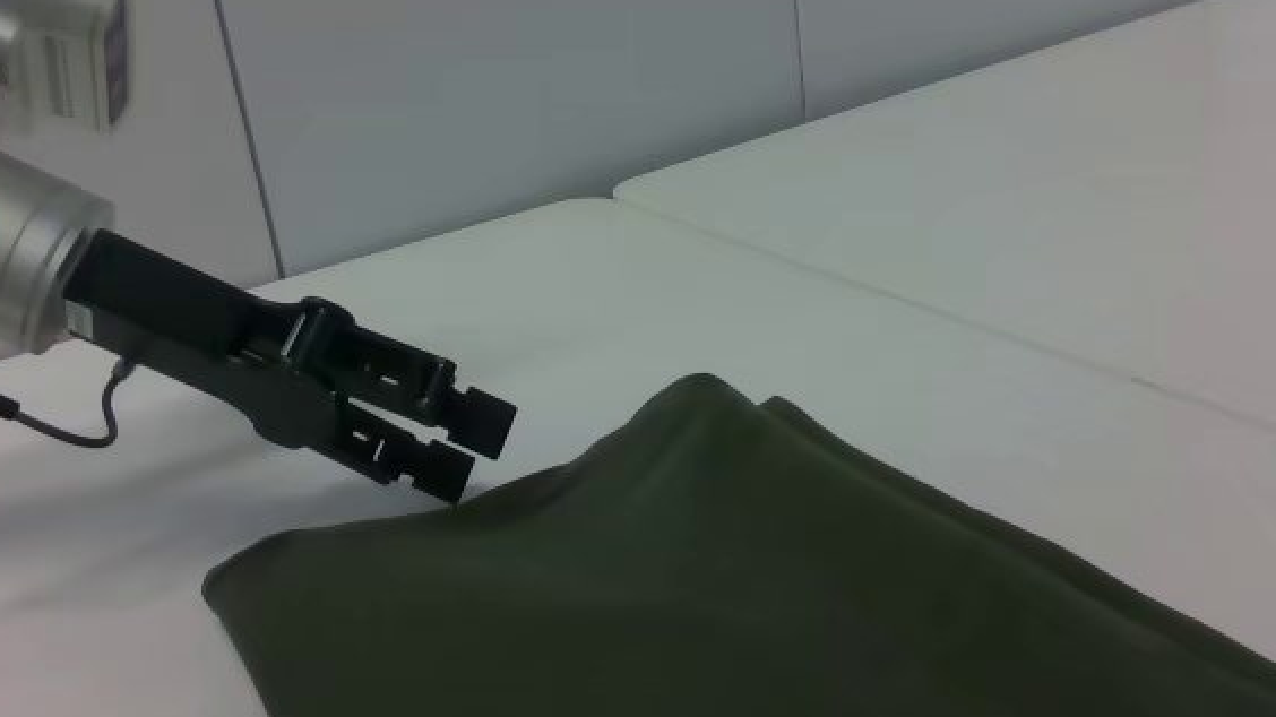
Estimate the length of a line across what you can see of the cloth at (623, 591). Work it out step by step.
Physical span ~ 28.8 cm
Edges: (207, 591), (1134, 591)
Span in the image = 1134 - 207 = 927 px
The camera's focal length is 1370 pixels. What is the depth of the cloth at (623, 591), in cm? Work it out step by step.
Distance from the camera = focal length * physical span / span in the image = 1370 * 28.8 / 927 = 42.6 cm
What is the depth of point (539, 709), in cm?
37.2
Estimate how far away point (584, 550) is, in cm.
44.2
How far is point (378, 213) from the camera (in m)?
0.824
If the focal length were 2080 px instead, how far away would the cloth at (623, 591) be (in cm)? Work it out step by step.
Distance from the camera = focal length * physical span / span in the image = 2080 * 28.8 / 927 = 64.6 cm
